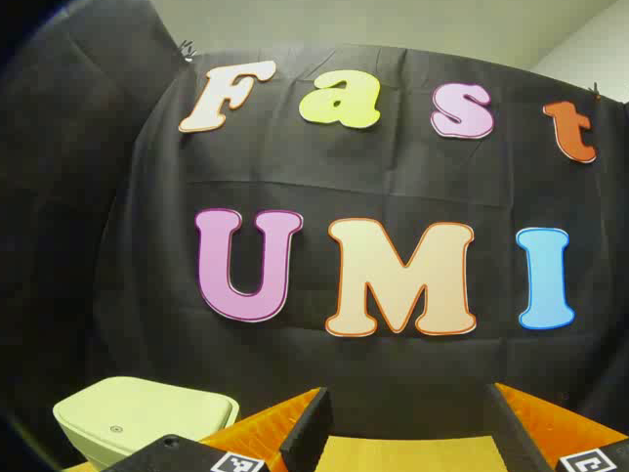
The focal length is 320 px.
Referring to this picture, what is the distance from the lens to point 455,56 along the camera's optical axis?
752 millimetres

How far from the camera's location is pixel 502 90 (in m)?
0.697

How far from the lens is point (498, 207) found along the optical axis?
645 mm

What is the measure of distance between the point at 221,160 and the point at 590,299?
1.056 meters

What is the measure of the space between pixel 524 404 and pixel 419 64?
0.969m

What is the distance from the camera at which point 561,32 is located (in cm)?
112.6

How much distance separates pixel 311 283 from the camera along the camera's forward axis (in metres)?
0.709

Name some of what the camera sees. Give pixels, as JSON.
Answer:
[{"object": "pale green bin", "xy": [140, 413]}]

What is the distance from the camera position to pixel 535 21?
3.760 feet

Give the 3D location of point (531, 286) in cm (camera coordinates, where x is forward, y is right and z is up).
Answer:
(58.4, 49.5, -13.6)

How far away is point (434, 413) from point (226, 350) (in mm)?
551

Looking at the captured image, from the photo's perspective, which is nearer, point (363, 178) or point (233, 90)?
point (363, 178)

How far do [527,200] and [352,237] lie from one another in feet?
1.478

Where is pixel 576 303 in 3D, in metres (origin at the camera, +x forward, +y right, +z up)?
(0.538, 0.619, -0.190)

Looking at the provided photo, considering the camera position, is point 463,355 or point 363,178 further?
point 363,178

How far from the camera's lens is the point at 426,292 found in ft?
2.110

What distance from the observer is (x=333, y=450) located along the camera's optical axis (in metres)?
0.569

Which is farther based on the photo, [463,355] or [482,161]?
[482,161]
